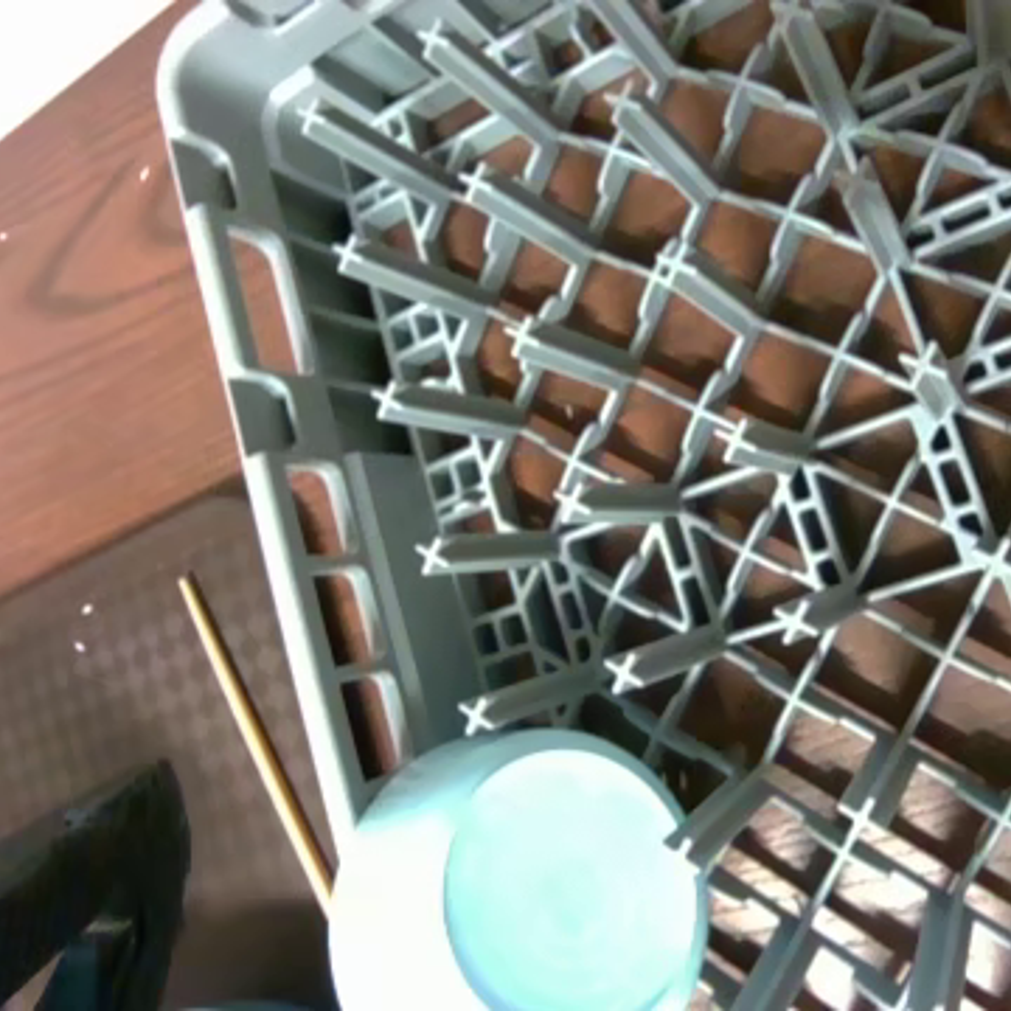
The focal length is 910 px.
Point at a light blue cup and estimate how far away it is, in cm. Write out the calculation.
Position in the image: (518, 894)
Edges: (341, 870), (695, 870)
Span in pixels = 695 - 341 = 354 px
Real span ≈ 10.7 cm
Depth = focal length * real span / span in pixels = 910 * 10.7 / 354 = 27.5 cm
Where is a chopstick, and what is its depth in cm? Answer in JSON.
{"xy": [206, 622], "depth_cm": 43.3}
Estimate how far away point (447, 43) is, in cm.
29.1
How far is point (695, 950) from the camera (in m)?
0.269
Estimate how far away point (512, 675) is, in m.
0.367
